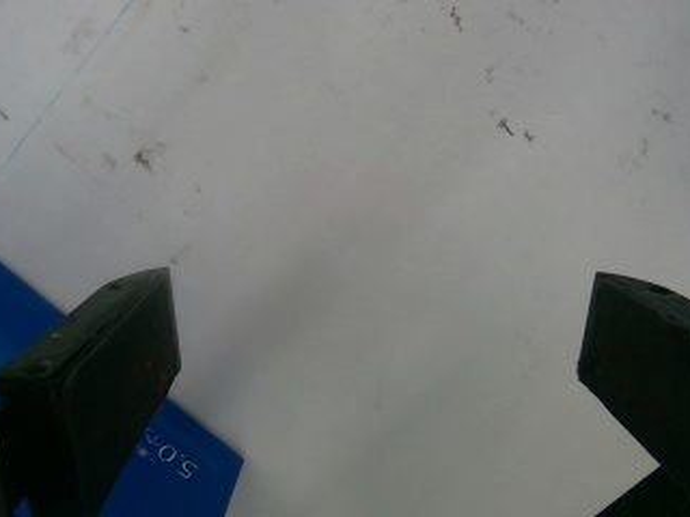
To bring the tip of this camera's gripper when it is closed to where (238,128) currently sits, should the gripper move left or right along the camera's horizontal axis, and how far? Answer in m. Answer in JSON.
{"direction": "left", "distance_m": 0.048}

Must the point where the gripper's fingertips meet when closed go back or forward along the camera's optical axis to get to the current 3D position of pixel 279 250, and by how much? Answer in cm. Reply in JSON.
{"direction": "forward", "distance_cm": 8.4}

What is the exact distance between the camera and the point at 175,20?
0.562 feet

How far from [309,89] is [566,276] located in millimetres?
137

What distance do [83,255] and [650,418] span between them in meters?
0.199

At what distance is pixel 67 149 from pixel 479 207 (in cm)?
16.9

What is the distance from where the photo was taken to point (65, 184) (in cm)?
18.4

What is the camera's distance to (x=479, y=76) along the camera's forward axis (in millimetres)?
185

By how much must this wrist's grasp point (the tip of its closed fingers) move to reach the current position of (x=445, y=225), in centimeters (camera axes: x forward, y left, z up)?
(8.6, -3.6, 2.2)

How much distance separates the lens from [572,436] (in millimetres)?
227

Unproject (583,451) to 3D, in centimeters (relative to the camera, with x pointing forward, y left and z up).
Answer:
(22.9, -11.5, -9.4)

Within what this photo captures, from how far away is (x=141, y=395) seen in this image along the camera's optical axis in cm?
8.0

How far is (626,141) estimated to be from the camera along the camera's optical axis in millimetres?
198

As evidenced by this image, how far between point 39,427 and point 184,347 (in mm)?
151

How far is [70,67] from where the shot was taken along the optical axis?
0.173 metres

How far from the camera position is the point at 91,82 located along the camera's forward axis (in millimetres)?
175

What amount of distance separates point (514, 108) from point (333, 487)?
0.190 m

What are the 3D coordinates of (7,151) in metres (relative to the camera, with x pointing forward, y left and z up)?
(0.179, 0.133, 0.042)

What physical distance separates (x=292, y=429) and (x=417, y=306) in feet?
0.270

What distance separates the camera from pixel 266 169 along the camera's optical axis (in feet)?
0.618

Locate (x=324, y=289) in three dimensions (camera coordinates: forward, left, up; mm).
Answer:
(203, 9, -14)

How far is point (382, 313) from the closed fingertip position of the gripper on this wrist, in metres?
0.096
